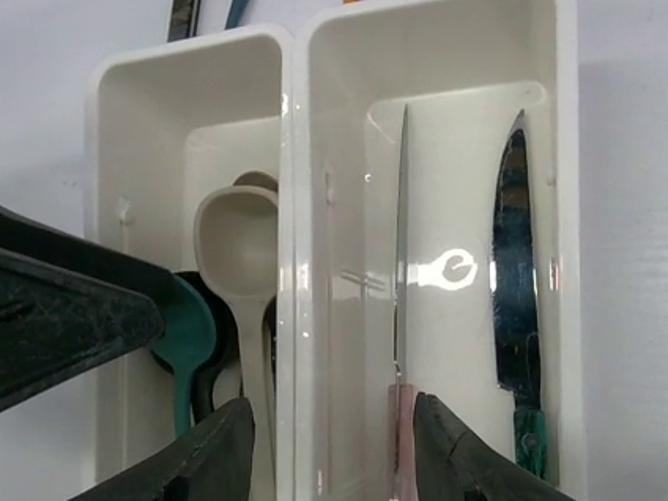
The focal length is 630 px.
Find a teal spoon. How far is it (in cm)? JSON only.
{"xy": [185, 345], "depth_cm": 26.5}
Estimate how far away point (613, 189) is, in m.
0.244
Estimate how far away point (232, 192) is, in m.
0.246
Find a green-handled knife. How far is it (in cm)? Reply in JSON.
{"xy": [514, 273], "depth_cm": 25.0}
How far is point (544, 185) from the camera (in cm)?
24.9
